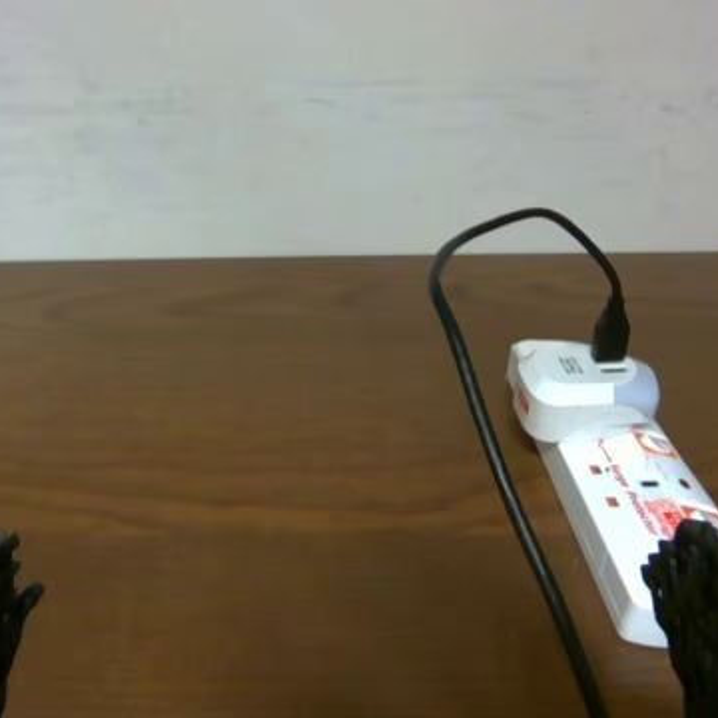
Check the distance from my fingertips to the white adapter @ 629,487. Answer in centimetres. 25.8 cm
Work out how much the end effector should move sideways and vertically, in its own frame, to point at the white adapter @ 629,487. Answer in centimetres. right by 14.4 cm, then down by 11.3 cm
